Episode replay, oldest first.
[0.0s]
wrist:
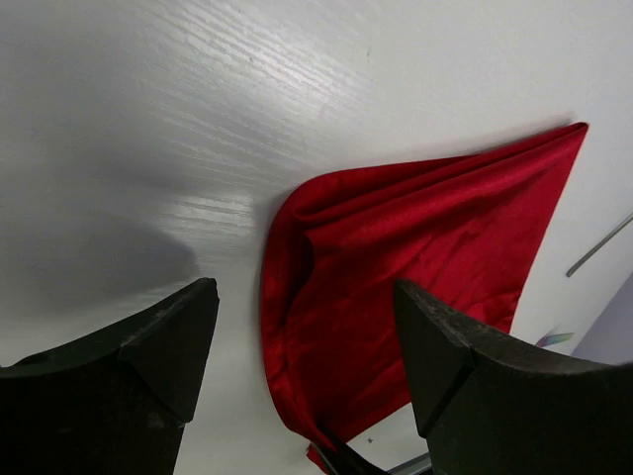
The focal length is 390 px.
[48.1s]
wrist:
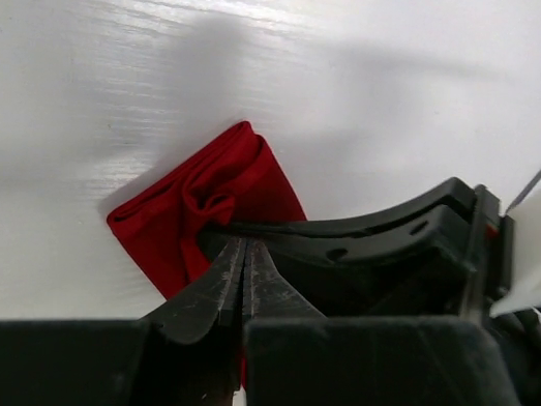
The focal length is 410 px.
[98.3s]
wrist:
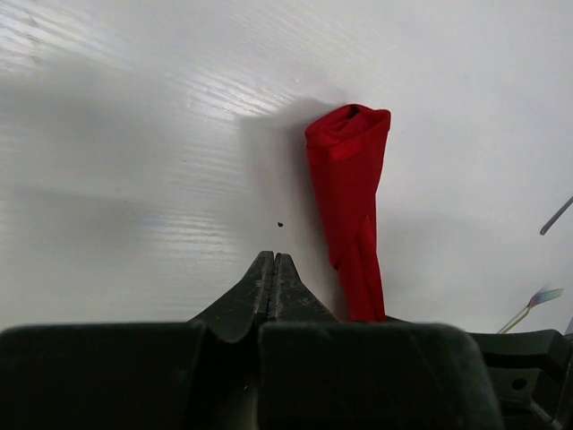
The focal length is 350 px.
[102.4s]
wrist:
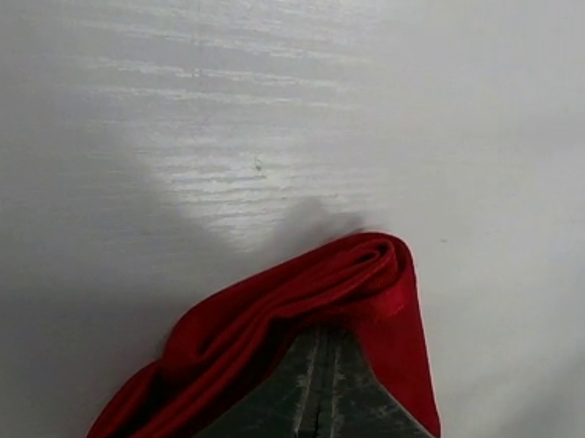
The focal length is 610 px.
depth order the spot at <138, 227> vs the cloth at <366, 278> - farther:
cloth at <366, 278>
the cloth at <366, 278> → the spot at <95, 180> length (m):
0.065
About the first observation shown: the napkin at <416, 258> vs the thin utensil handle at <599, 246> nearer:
napkin
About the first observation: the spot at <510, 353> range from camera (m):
0.076
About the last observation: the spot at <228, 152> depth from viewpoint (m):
0.128
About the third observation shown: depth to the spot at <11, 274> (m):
0.169
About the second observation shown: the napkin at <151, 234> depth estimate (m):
0.189
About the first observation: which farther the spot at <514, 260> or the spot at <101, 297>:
spot at <514, 260>
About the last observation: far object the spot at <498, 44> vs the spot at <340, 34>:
spot at <498, 44>
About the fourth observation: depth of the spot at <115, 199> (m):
0.120
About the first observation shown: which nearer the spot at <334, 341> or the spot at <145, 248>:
spot at <145, 248>
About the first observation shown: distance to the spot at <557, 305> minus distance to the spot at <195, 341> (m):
0.363
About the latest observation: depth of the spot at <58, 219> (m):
0.115
